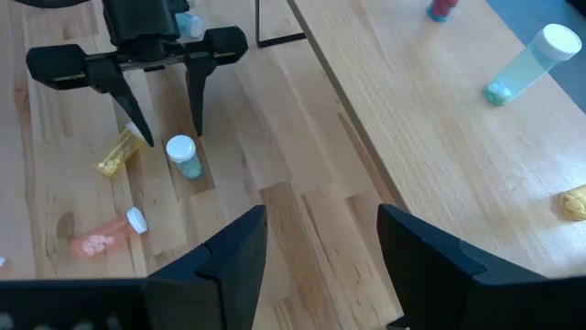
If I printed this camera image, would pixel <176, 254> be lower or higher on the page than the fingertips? Lower.
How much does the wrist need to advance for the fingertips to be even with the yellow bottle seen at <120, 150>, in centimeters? 22.1 cm.
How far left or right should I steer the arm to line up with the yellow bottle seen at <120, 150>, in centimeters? Left: 21.4 cm.
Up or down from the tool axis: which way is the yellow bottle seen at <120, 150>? Down.
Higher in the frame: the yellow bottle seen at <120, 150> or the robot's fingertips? The yellow bottle seen at <120, 150>.
